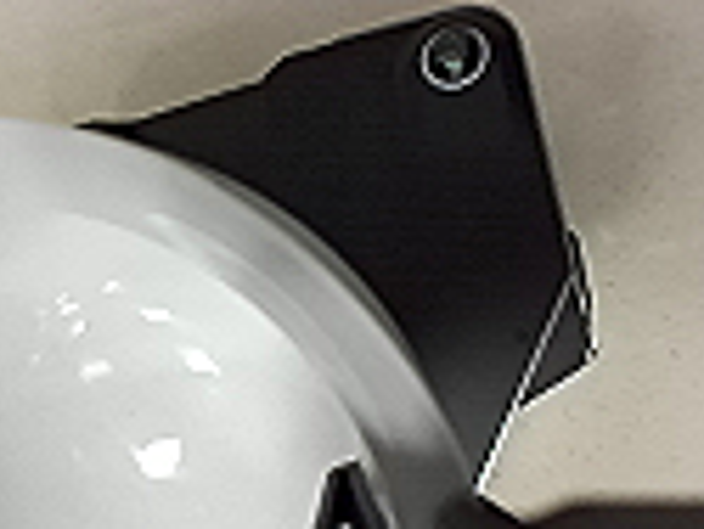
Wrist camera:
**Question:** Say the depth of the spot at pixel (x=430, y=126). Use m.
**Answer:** About 0.415 m

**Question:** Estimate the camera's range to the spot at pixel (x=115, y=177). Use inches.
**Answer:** About 5.3 in

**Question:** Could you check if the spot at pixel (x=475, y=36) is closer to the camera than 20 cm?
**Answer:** Nope

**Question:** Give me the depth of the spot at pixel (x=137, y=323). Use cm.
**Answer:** About 16.5 cm

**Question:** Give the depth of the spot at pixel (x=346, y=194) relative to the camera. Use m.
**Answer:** About 0.423 m

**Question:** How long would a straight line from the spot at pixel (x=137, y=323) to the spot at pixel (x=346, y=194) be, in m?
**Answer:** About 0.278 m

